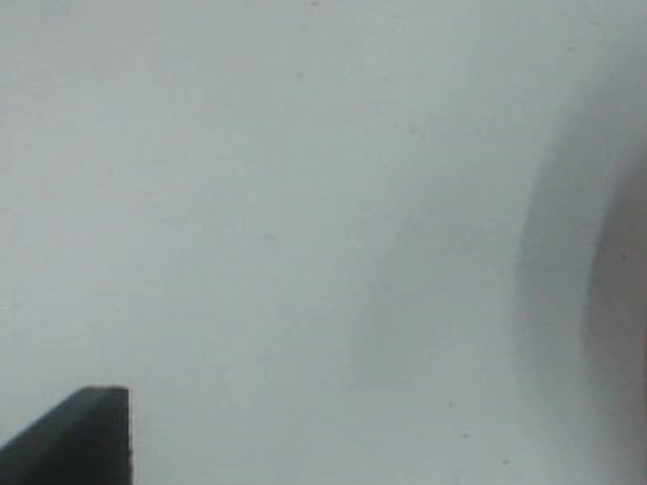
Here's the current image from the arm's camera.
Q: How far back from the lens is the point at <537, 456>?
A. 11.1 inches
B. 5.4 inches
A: A.
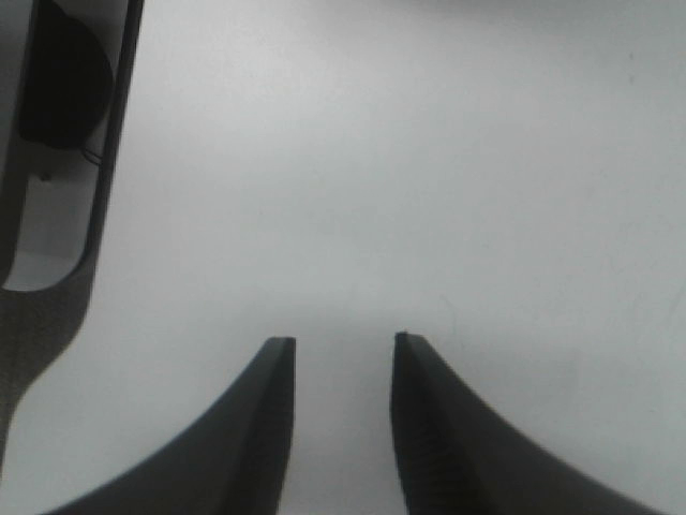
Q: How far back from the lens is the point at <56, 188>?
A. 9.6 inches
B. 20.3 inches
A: A.
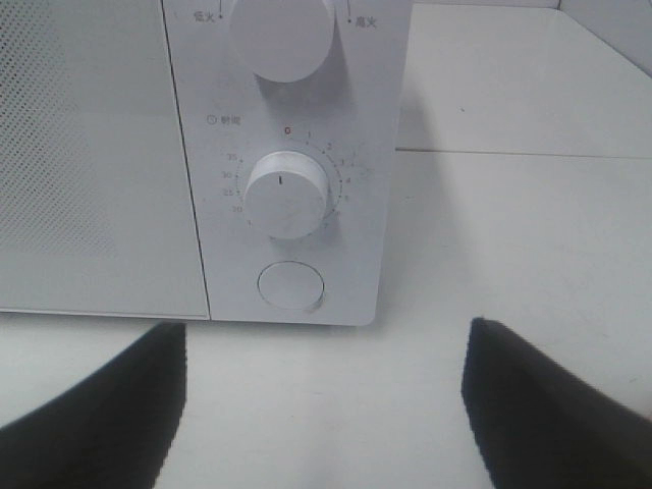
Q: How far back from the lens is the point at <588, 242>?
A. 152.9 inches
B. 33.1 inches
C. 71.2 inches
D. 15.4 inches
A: D.
